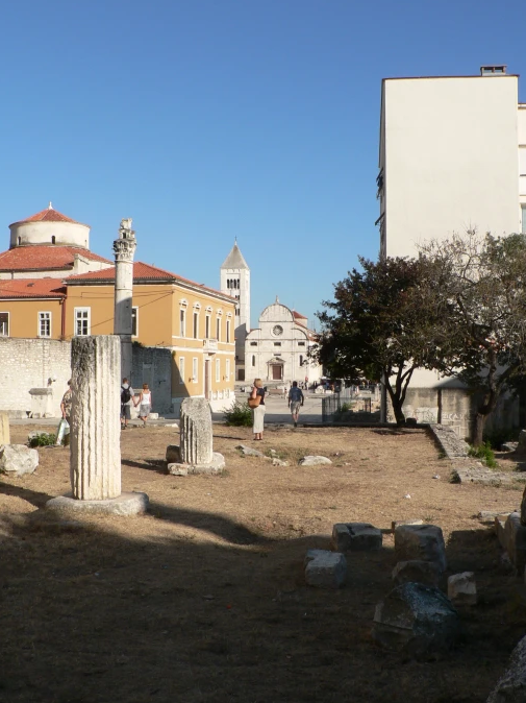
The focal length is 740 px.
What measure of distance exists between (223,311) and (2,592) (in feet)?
151

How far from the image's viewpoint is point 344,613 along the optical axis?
5.67m

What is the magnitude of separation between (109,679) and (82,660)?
355 millimetres

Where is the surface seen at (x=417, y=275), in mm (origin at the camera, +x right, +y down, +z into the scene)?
(4367, -2140, 20919)

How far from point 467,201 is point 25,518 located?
25567mm

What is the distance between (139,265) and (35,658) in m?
39.3

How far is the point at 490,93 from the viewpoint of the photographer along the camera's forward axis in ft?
98.9

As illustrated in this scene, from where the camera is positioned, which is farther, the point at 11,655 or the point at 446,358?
the point at 446,358

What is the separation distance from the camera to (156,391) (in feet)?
122

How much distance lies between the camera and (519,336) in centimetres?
1810

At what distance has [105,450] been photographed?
930 cm

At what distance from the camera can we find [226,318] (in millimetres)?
52552

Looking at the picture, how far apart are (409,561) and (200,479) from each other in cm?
643

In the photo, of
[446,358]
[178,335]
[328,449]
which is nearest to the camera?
[328,449]

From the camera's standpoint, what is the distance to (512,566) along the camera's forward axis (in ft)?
21.6

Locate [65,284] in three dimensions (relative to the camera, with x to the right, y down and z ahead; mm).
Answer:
(-11174, -3792, 41619)

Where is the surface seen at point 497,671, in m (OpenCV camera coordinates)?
(1.41, 1.92, 4.48)

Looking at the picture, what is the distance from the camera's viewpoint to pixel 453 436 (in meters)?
18.6

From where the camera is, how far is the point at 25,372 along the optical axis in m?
32.0

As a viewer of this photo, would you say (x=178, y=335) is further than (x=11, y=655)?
Yes

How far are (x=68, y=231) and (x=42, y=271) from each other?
5732mm

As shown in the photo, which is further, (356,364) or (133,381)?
(133,381)

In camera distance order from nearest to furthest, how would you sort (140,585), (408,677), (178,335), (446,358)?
(408,677), (140,585), (446,358), (178,335)
